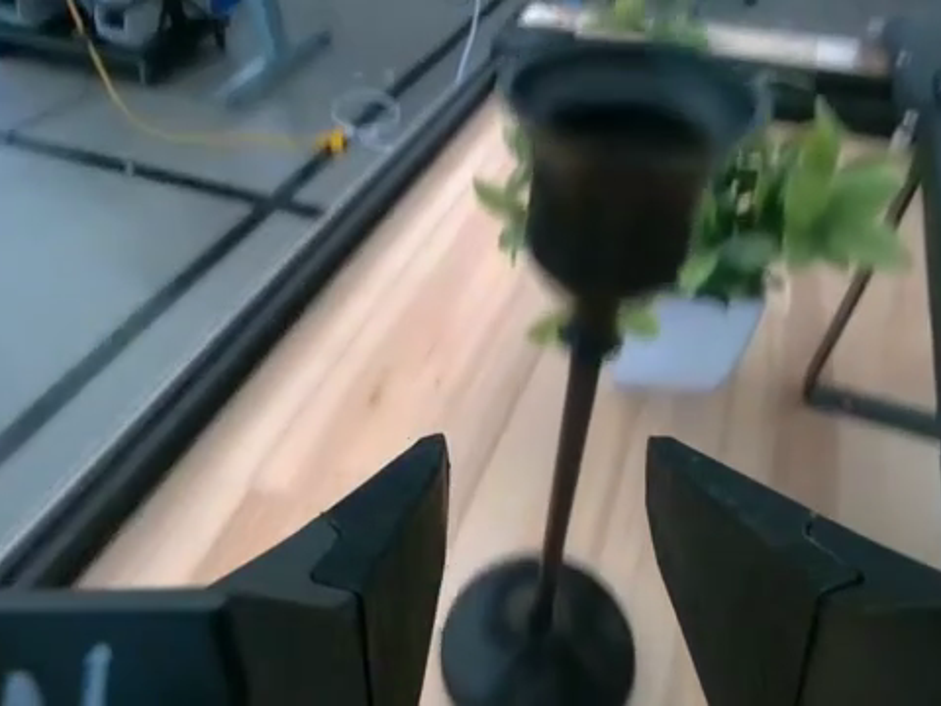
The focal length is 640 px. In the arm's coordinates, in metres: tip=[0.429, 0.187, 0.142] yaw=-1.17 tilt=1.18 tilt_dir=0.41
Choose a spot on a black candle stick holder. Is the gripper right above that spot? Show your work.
Black candle stick holder: pixel (634, 110)
Spot straight below the gripper: (552, 470)
Gap right in the picture ≈ 0.010 m
Gap up in the picture ≈ 0.014 m
Picture right, in the arm's axes = (cos(yaw), sin(yaw)) = (cos(-1.17), sin(-1.17)) = (0.390, -0.921)
Picture up, in the arm's axes = (-sin(yaw), cos(yaw)) = (0.921, 0.390)
Move = gap right × picture right + gap up × picture up = 0.010 × (0.390, -0.921) + 0.014 × (0.921, 0.390) = (0.017, -0.004) m
Target = tip + move = (0.429, 0.187) + (0.017, -0.004) = (0.446, 0.183) m
Distance to move = √(0.017² + (-0.004)²) = 0.017 m
Lined up (within 0.02 m)? 0.017 < 0.02, so yes
